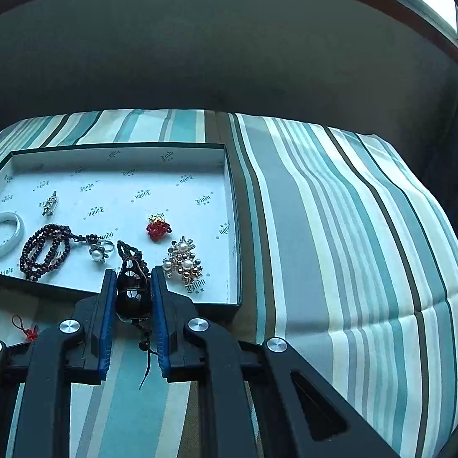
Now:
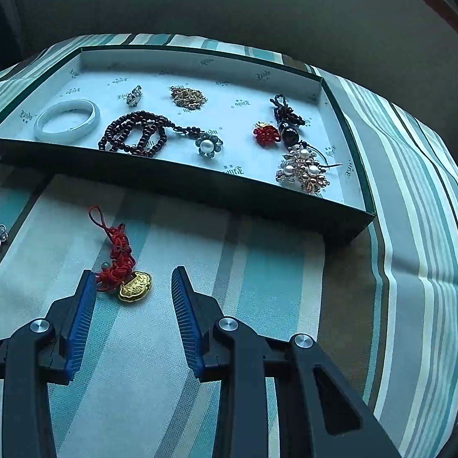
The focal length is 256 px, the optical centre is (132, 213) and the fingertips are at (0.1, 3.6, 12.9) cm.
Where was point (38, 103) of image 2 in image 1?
out of view
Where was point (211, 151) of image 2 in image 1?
[100, 258]
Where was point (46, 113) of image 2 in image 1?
out of view
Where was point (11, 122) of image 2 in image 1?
out of view
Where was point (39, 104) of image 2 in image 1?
out of view
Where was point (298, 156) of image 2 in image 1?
[177, 250]
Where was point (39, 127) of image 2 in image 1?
out of view
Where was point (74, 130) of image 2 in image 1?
[5, 244]
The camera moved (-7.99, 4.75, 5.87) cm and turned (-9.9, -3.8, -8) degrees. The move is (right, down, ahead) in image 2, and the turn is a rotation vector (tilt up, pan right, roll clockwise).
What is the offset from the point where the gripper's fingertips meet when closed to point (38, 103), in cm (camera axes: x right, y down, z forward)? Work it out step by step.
In image 1: out of view, so can't triangulate
Depth by eye ~ 26.8 cm
Right of the camera ~ -11.1 cm
Down from the camera ~ -13.1 cm
Offset = (right, down, depth) - fingertips = (-11.1, -13.1, 26.8) - (0.1, 3.6, 12.9) = (-11.2, -16.7, 13.9) cm
Between the fingers? no
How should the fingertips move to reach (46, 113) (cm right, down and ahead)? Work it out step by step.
In image 1: out of view, so can't triangulate
Depth by eye ~ 25.1 cm
Right of the camera ~ -9.3 cm
Down from the camera ~ -10.8 cm
Offset = (right, down, depth) - fingertips = (-9.3, -10.8, 25.1) - (0.1, 3.6, 12.9) = (-9.4, -14.4, 12.2) cm
Between the fingers? no
